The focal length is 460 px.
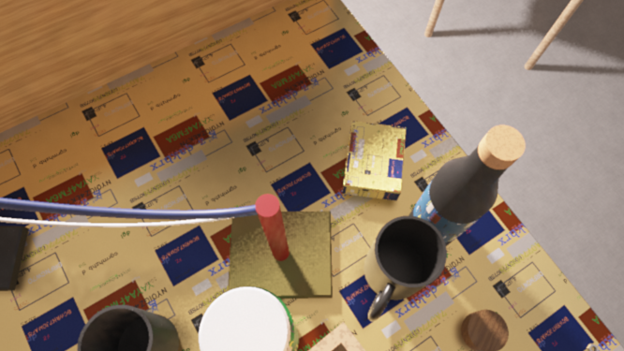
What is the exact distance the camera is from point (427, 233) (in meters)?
0.47

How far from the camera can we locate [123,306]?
43.1cm

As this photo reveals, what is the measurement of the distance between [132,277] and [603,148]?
1.55 metres

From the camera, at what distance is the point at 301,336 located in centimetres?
50.3

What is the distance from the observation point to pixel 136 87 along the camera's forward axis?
625mm

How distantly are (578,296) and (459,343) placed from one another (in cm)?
15.6

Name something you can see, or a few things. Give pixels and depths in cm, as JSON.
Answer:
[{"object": "bottle", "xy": [469, 183], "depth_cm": 38.3}, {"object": "mug", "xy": [404, 260], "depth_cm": 53.1}, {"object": "jar", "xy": [247, 336], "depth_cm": 36.1}]

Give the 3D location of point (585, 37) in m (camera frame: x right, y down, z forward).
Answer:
(1.028, -0.518, 1.669)

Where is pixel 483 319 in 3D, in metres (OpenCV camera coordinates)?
(0.188, 0.157, 0.485)

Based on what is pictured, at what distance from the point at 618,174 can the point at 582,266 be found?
0.36 meters

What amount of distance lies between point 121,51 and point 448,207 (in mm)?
450

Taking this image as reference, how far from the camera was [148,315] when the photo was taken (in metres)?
0.44

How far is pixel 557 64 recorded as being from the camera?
1624 mm

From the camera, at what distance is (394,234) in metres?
0.51

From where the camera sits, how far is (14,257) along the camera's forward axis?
0.52 metres
